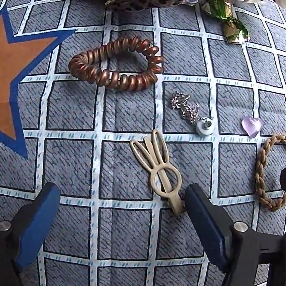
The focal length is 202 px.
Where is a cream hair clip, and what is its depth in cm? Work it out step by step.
Position in the image: (160, 170)
Opposite edges: (148, 181), (175, 167)
Size in the image = sqrt((175 - 148)^2 + (181 - 167)^2) = 30 px
Physical size ≈ 1.9 cm
Depth = focal length * physical size / size in the image = 202 * 1.9 / 30 = 12.8 cm
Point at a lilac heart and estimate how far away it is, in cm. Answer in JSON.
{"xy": [252, 127], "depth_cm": 12.7}
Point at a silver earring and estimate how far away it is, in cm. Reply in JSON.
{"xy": [191, 112], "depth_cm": 12.9}
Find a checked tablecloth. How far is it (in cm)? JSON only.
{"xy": [86, 170], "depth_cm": 12.6}
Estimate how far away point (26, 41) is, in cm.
14.6
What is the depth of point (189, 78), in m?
0.14
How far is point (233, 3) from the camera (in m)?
0.15
